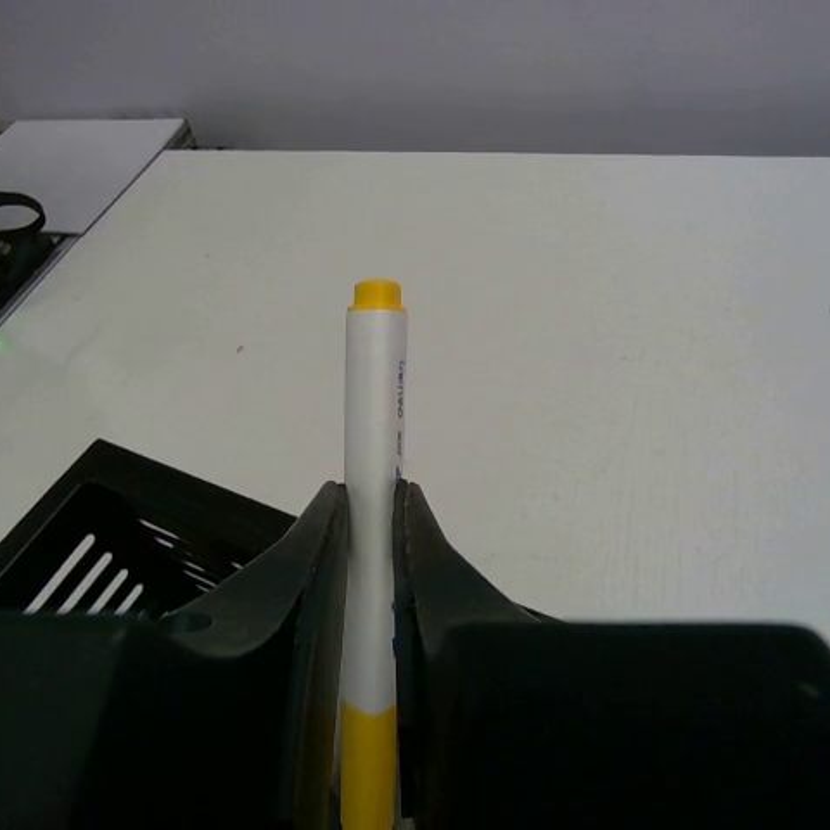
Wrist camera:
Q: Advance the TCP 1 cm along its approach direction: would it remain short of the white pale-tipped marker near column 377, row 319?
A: yes
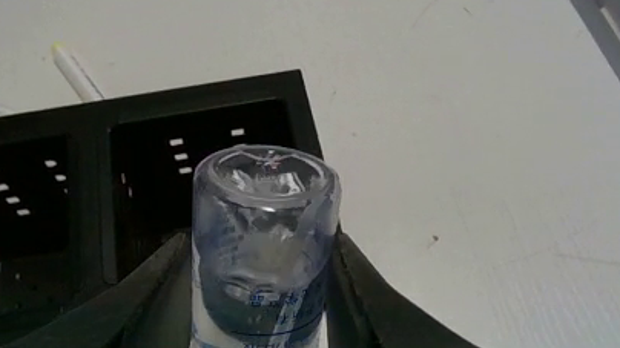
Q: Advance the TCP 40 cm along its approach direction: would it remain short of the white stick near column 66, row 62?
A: no
